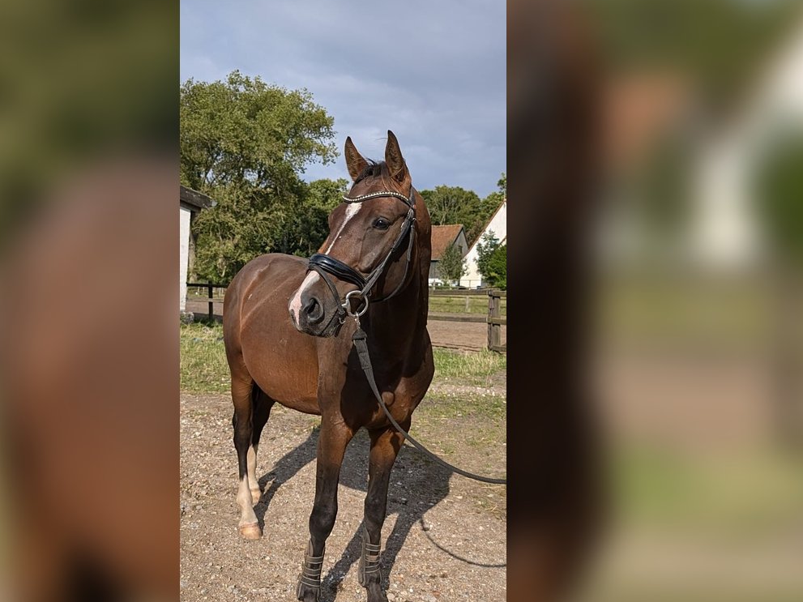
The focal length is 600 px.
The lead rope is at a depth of 8 feet.
